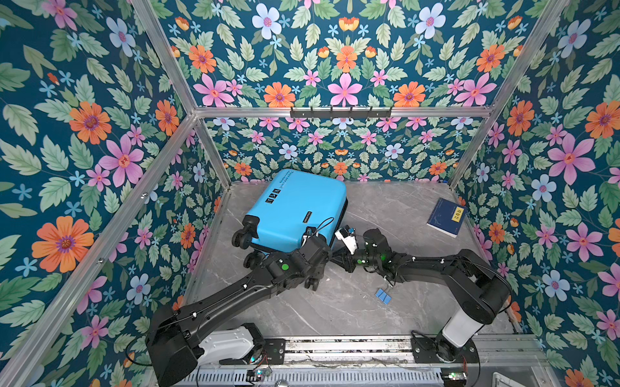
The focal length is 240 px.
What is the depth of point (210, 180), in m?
1.126
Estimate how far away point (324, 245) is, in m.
0.596
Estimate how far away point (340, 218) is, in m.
0.934
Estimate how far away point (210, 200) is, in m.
1.139
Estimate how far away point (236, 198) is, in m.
1.169
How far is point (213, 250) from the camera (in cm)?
98.4
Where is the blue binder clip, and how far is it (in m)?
(380, 293), 0.854 m
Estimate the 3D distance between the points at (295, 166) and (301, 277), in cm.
73.8
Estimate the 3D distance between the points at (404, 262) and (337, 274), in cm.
32.7
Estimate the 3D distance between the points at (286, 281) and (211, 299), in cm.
14.5
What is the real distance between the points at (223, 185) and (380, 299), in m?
0.941
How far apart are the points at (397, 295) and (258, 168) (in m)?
0.858
